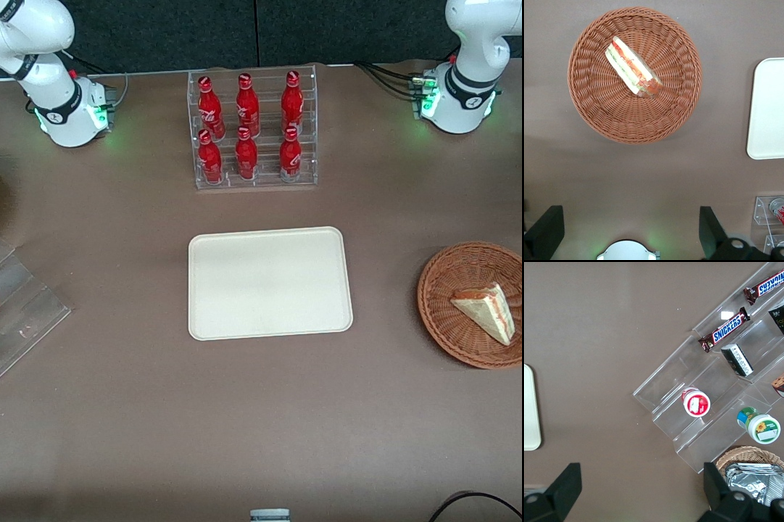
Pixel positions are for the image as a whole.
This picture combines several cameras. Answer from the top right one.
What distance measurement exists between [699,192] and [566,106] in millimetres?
435

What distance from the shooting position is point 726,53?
21.66 inches

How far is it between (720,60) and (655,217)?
474 millimetres

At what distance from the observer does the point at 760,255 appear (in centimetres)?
10.2

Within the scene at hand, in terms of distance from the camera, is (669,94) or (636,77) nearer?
(636,77)

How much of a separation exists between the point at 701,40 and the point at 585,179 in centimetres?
46.9

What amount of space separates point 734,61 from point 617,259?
0.62 meters

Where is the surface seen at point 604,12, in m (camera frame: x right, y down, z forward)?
(-0.109, -0.258, 0.510)

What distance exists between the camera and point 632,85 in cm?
44.2

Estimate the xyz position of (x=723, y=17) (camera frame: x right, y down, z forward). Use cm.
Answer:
(15.7, -25.3, 52.6)

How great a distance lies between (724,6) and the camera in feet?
1.70

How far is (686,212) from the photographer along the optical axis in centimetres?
68.7

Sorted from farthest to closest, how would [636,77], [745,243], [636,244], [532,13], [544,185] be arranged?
[636,244]
[544,185]
[532,13]
[636,77]
[745,243]

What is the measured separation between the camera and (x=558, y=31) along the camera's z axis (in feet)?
1.70

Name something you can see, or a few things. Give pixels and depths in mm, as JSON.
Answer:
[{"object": "basket", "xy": [591, 105], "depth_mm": 545}, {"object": "sandwich", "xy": [631, 67], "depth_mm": 448}]

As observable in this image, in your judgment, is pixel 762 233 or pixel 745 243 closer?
pixel 745 243

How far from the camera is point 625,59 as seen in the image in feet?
1.51

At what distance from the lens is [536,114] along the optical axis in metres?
0.57
